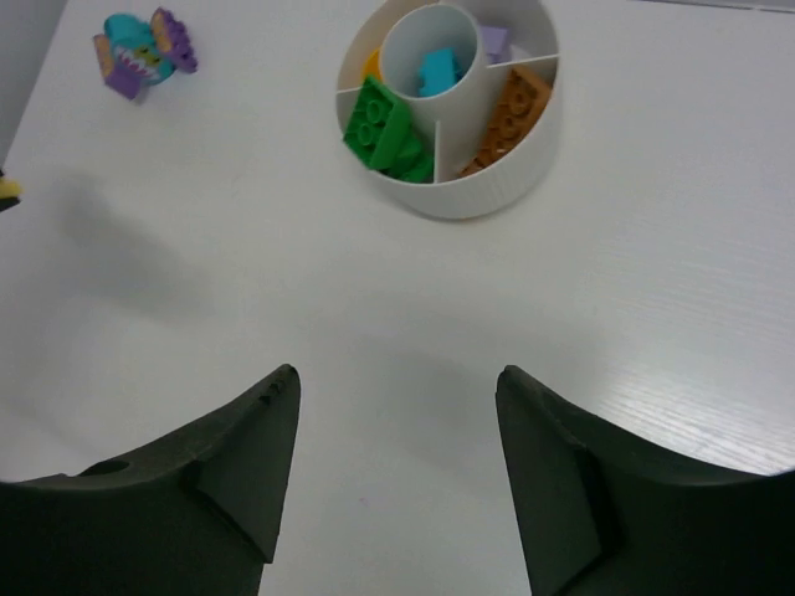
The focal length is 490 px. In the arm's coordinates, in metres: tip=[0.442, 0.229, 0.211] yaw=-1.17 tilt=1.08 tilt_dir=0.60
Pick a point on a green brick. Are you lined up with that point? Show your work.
Green brick: at (379, 124)
Spot straight below the gripper: (505, 391)
Gap right in the image: about -0.052 m
Gap up in the image: about 0.161 m
Image right, in the arm's axes = (cos(yaw), sin(yaw)) = (cos(-1.17), sin(-1.17)) = (0.390, -0.921)
Image up, in the arm's axes = (-sin(yaw), cos(yaw)) = (0.921, 0.390)
Move = gap right * image right + gap up * image up = -0.052 * (0.390, -0.921) + 0.161 * (0.921, 0.390) = (0.128, 0.111) m
New position = tip + move = (0.442, 0.229) + (0.128, 0.111) = (0.570, 0.340) m
Length of the move = sqrt(0.128^2 + 0.111^2) = 0.169 m
Lined up (within 0.02 m)? 0.169 >= 0.02, so no
